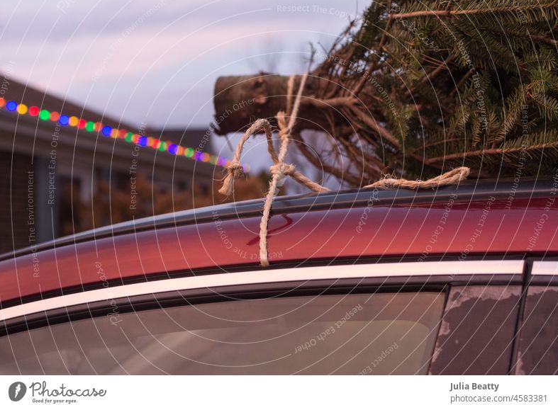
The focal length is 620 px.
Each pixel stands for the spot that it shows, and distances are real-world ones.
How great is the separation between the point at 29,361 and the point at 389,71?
1.43 metres

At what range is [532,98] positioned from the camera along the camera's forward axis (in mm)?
1719

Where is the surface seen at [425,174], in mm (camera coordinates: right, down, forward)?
(481, -92, 2034)

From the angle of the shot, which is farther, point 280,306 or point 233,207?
point 233,207

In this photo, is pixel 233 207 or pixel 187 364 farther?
pixel 233 207

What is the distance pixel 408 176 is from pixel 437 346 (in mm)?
1006

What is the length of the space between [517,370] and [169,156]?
540 inches

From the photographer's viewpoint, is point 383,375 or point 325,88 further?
point 325,88

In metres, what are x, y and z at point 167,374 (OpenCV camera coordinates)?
(-0.23, 0.35, 1.27)

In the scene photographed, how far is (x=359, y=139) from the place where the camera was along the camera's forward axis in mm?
2427

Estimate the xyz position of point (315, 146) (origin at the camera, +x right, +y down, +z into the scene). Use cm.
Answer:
(16, -24, 272)

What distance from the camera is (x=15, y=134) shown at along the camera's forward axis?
9.11 metres

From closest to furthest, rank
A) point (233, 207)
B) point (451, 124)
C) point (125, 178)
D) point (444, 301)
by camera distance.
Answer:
point (444, 301), point (233, 207), point (451, 124), point (125, 178)

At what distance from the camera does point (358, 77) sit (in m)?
2.28

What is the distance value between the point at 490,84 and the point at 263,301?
1.17 m

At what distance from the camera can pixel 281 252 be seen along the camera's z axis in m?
1.25

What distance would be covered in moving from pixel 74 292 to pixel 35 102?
11.4 meters

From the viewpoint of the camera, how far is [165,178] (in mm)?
15481

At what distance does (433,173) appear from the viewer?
2073 millimetres

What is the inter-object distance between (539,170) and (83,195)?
1166 cm

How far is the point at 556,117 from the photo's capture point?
66.5 inches

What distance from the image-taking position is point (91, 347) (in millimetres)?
1310

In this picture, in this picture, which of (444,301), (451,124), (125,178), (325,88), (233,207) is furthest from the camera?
(125,178)
